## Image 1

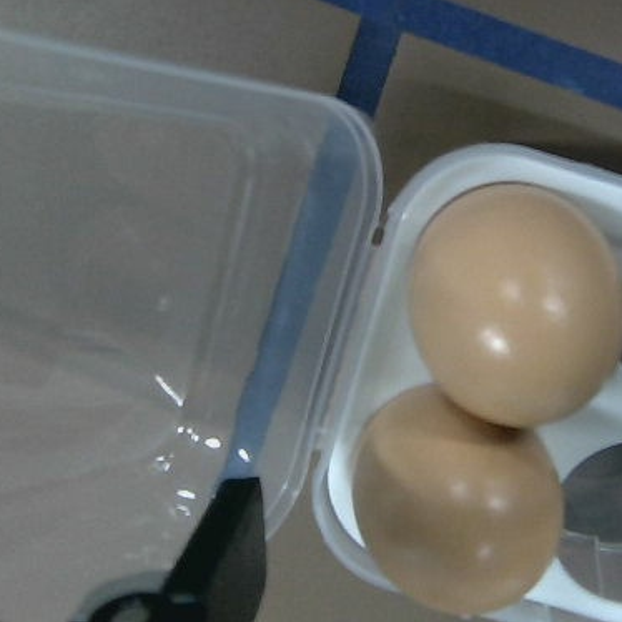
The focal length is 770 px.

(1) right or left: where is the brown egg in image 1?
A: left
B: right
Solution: B
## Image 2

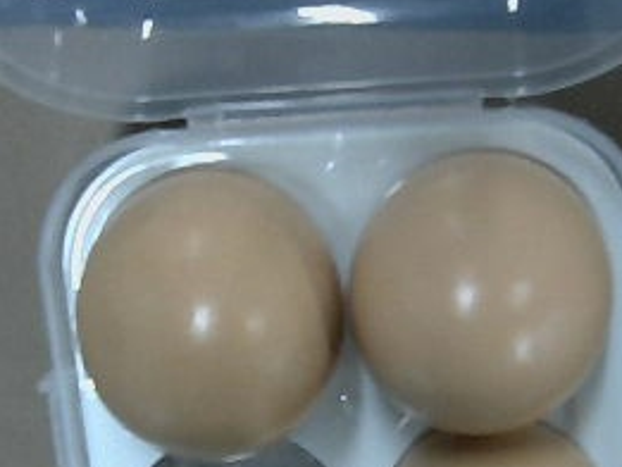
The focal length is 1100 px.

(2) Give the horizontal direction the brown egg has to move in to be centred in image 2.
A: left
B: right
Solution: B
